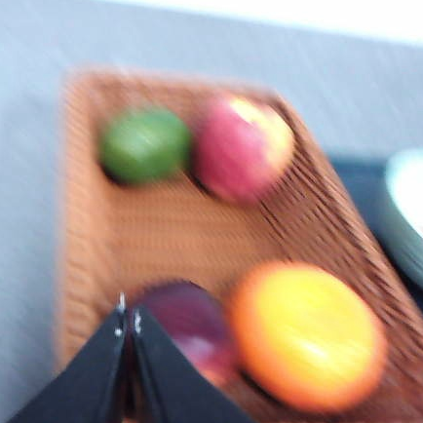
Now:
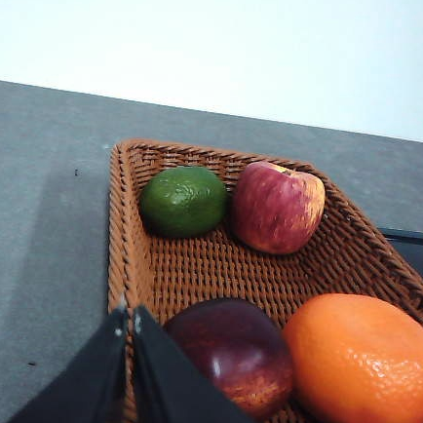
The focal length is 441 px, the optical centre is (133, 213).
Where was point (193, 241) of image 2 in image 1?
[156, 189]
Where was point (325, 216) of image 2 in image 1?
[290, 160]
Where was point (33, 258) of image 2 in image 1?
out of view
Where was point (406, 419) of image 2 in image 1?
[336, 397]
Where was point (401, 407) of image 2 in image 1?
[332, 388]
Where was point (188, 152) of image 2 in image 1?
[152, 87]
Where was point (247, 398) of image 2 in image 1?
hidden
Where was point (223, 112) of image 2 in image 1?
[199, 8]
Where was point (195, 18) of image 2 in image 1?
out of view
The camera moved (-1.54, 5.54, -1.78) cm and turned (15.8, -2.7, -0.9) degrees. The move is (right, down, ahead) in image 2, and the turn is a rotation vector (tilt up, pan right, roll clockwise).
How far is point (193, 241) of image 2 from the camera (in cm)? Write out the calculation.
In image 1: (156, 189)
Lens distortion: small
Corrected for the turn = (156, 189) rotated by (-15.8, 2.7, 0.9) degrees = (177, 313)
Disparity in y = 313 - 241 = 72 px
Pixels from centre = 313 - 213 = 100 px
Depth = (focal length * move down - pixels from centre * move ahead) / disparity = (441 * 5.54 - 100 * (-1.78)) / 72 = (2443.14 - (-178)) / 72 = 2621.14 / 72 = 36.4 cm
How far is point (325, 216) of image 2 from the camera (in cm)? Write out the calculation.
In image 1: (290, 160)
Lens distortion: small
Corrected for the turn = (290, 160) rotated by (-15.8, 2.7, 0.9) degrees = (315, 285)
Disparity in y = 285 - 216 = 69 px
Pixels from centre = 285 - 213 = 72 px
Depth = (focal length * move down - pixels from centre * move ahead) / disparity = (441 * 5.54 - 72 * (-1.78)) / 69 = (2443.14 - (-128.16)) / 69 = 2571.3 / 69 = 37.3 cm
